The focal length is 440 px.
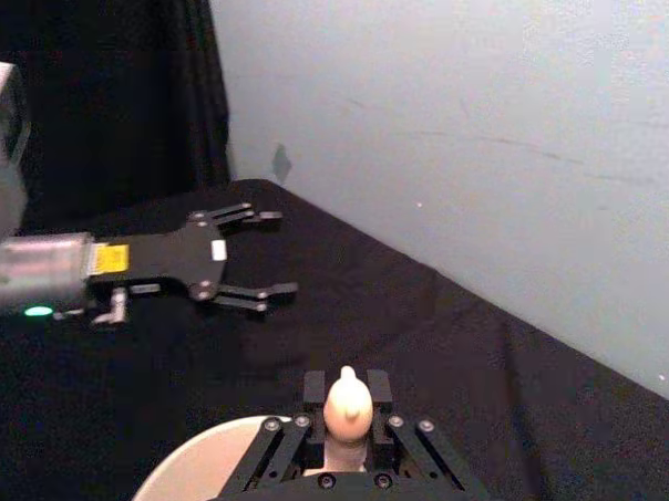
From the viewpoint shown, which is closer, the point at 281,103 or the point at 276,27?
the point at 276,27

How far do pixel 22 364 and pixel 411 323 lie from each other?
1.274 ft

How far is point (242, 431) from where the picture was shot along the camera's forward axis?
0.27 meters

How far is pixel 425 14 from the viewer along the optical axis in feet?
1.47

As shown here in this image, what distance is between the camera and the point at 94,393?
385 mm

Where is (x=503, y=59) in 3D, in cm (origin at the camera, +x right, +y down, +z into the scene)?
(15.5, -17.6, 39.8)

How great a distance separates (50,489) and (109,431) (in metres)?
0.05

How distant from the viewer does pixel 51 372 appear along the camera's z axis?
1.335 feet

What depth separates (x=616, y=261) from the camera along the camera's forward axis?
1.235ft

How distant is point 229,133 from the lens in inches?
36.21

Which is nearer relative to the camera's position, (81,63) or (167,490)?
(167,490)

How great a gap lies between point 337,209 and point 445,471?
0.58 metres

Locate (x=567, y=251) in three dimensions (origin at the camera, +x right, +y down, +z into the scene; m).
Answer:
(0.217, 0.001, 0.409)

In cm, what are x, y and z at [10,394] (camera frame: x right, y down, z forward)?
(-29.1, 13.0, 38.4)

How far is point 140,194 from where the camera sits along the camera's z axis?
0.91 metres

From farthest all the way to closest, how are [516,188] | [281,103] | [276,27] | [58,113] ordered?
1. [58,113]
2. [281,103]
3. [276,27]
4. [516,188]

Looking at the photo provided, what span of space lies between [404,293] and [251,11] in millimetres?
531

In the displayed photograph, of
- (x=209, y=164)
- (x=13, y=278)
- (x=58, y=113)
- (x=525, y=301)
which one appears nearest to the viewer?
(x=13, y=278)

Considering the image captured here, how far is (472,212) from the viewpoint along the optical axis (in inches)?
19.05

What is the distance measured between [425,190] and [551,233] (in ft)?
0.52

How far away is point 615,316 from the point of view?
393 millimetres

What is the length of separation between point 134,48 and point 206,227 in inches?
25.27

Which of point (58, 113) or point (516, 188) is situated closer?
point (516, 188)
